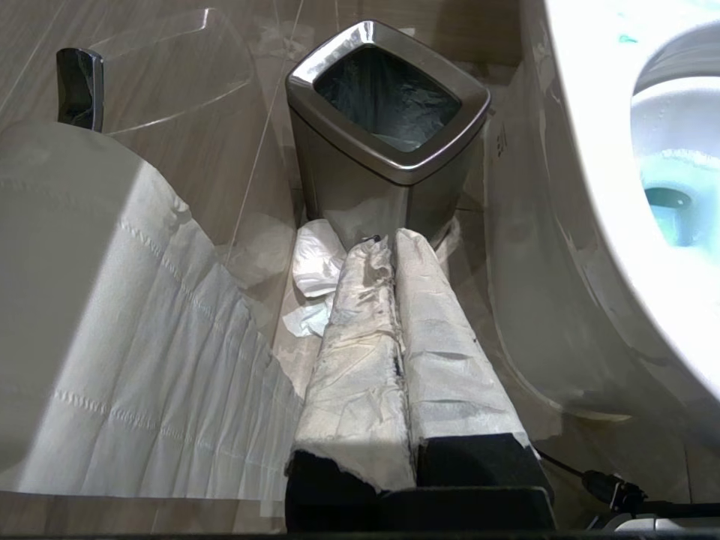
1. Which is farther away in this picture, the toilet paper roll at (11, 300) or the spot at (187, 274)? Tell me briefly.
The spot at (187, 274), by depth.
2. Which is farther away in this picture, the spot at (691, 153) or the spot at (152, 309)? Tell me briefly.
The spot at (691, 153), by depth.
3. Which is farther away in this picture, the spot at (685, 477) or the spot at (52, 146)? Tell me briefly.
The spot at (685, 477), by depth.
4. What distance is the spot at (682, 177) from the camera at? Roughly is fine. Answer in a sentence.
The camera is 59 cm from the spot at (682, 177).
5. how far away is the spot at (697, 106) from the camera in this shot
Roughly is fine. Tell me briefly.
Estimated at 54 cm.
